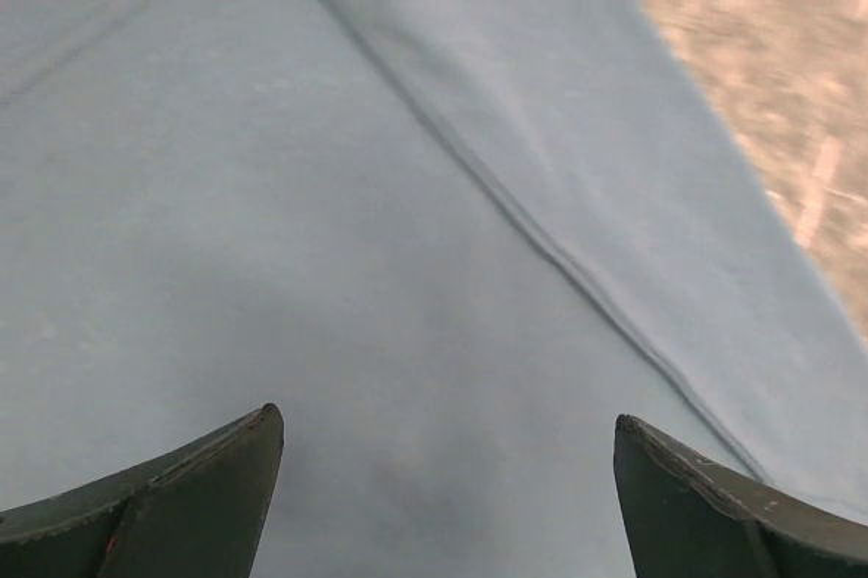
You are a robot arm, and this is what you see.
### Ignoring left-right and up-down, how far ahead of the fingers along the gripper's axis is the fabric located at column 462, row 231? (in cm)
12.0 centimeters

